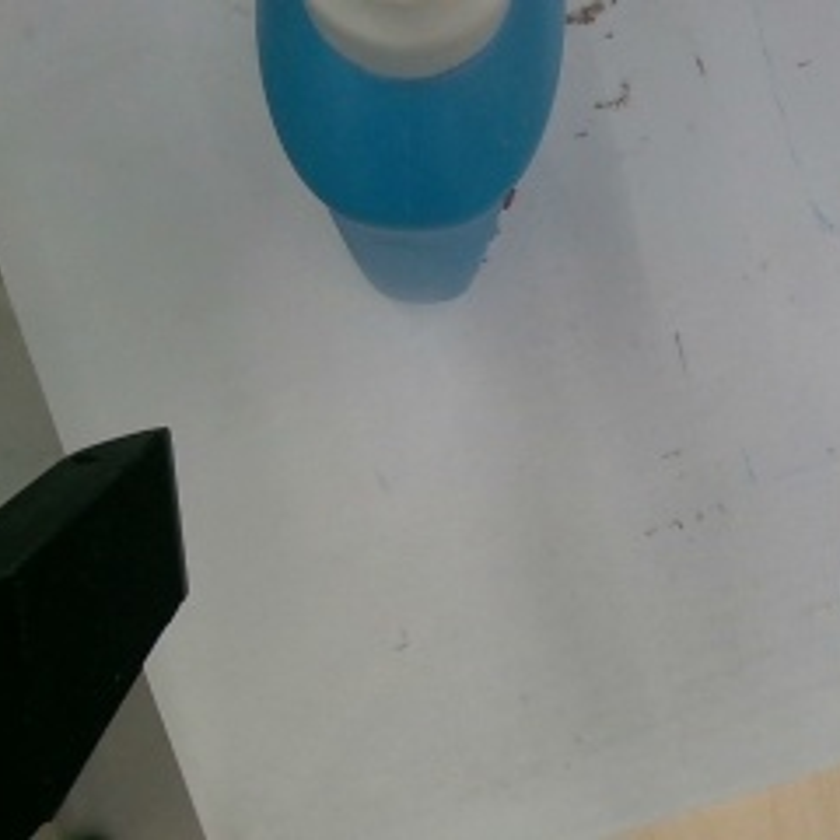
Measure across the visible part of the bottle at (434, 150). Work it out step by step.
Actual size ≈ 4.3 cm
Edge pixels: (285, 150), (537, 150)
Apparent size = 537 − 285 = 252 px
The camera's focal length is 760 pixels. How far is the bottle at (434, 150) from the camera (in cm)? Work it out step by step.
Distance = focal length × actual size ÷ apparent size = 760 × 4.3 ÷ 252 = 13.0 cm
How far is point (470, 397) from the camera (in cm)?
29.1
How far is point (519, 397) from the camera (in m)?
0.291
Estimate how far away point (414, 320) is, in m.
0.289
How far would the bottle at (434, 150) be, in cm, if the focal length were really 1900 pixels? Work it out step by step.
Distance = focal length × actual size ÷ apparent size = 1900 × 4.3 ÷ 252 = 32.4 cm
